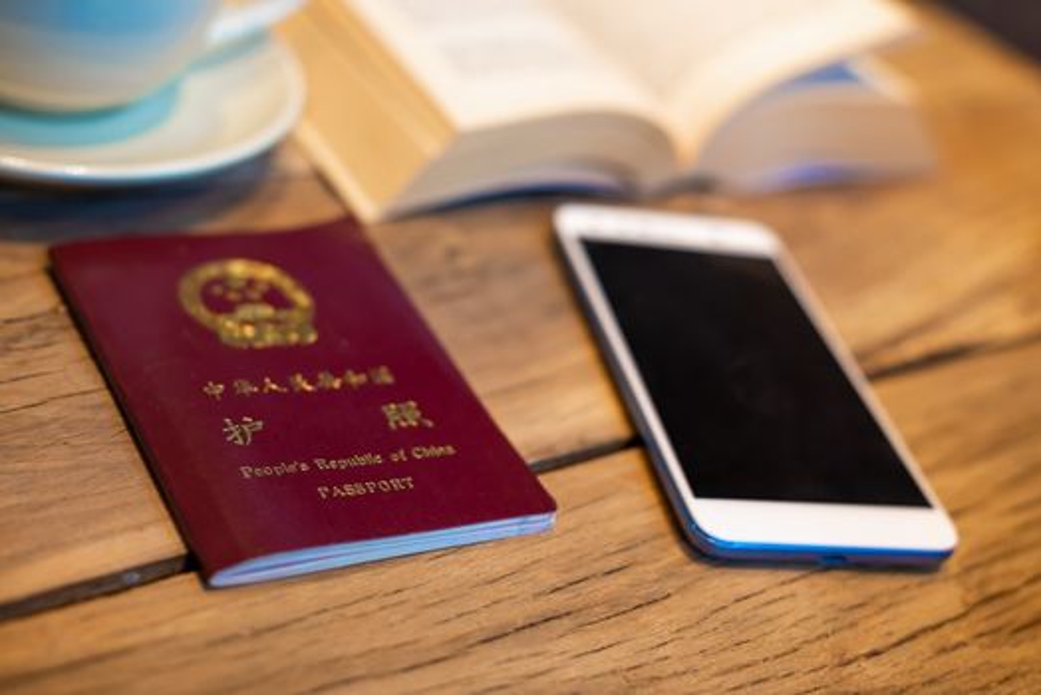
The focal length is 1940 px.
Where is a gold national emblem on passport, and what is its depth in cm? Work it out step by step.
Pixel: (249, 304)
Edges: (181, 282), (312, 324)
Apparent span = sqrt((312 - 181)^2 + (324 - 282)^2) = 138 px
Physical span: about 3.6 cm
Distance from the camera = focal length * physical span / apparent span = 1940 * 3.6 / 138 = 50.6 cm
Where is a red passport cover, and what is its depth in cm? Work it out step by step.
Pixel: (291, 396)
Edges: (52, 253), (541, 527)
Apparent span = sqrt((541 - 52)^2 + (527 - 253)^2) = 561 px
Physical span: about 13.9 cm
Distance from the camera = focal length * physical span / apparent span = 1940 * 13.9 / 561 = 48.1 cm
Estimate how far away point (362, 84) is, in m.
0.579
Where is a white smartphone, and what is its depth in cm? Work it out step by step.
Pixel: (745, 392)
Edges: (591, 205), (889, 562)
Apparent span = sqrt((889 - 591)^2 + (562 - 205)^2) = 465 px
Physical span: about 12.8 cm
Distance from the camera = focal length * physical span / apparent span = 1940 * 12.8 / 465 = 53.4 cm
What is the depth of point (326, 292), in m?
0.520
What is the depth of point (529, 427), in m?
0.514
